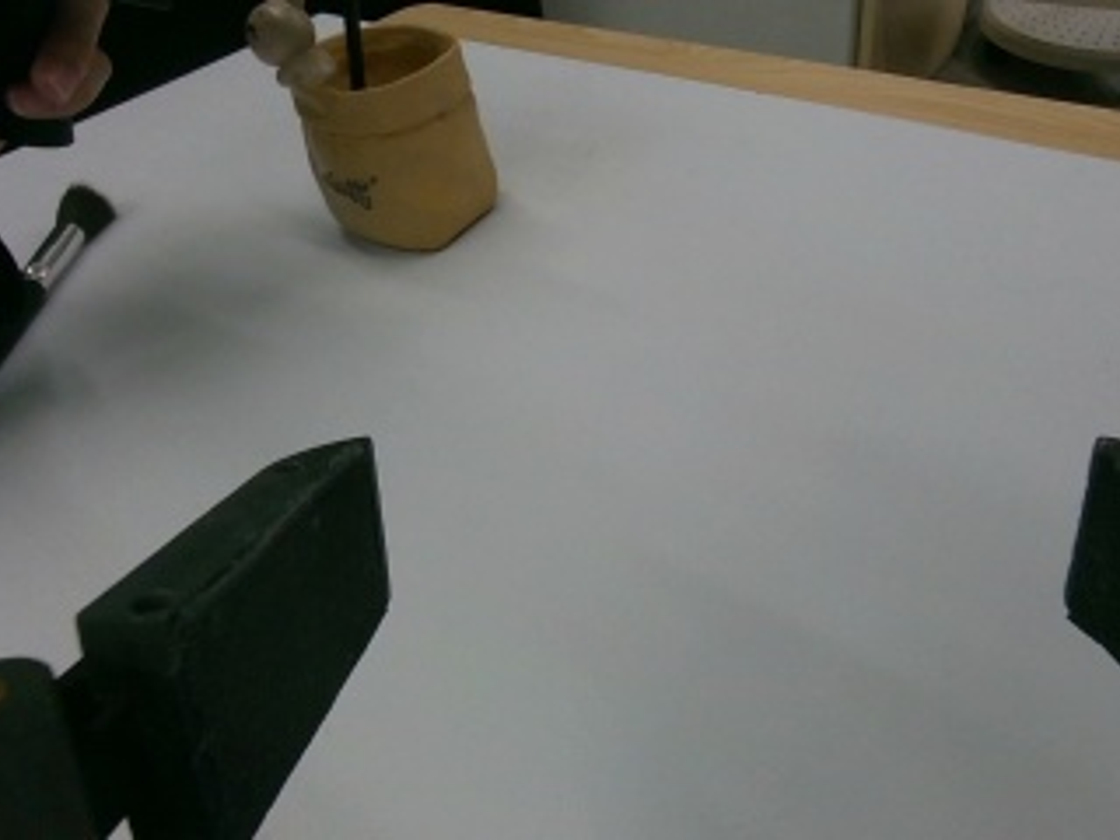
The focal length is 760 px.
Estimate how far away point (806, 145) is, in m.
0.383
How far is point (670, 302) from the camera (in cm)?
30.7
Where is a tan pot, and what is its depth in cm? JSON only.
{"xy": [397, 145], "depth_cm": 31.4}
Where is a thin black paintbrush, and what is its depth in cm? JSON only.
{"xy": [82, 218], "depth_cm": 39.2}
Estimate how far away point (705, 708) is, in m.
0.191
